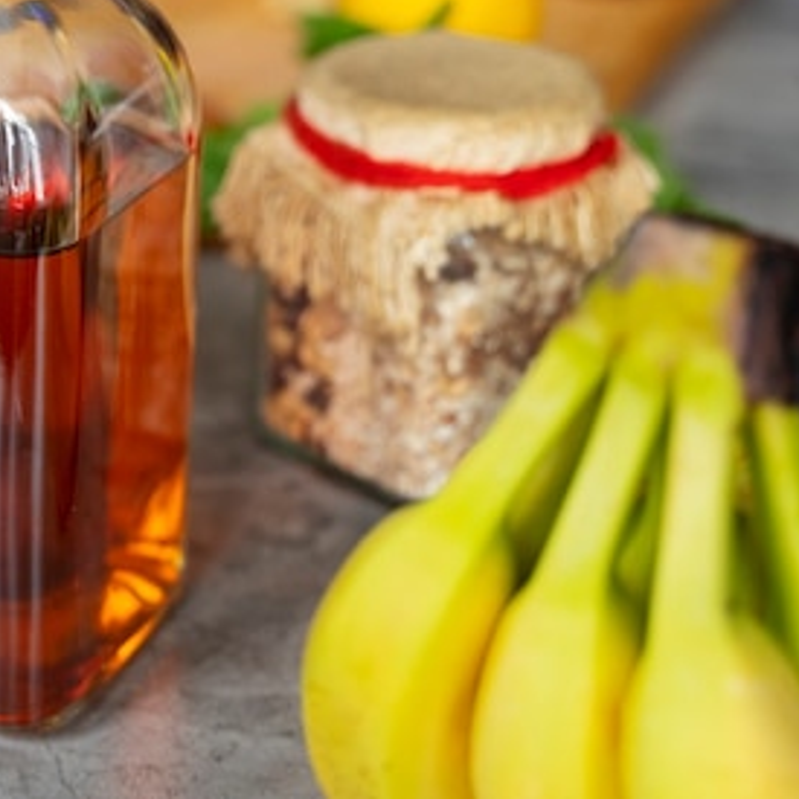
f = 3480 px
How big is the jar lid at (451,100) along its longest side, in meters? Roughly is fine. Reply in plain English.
Somewhere around 0.07 m.
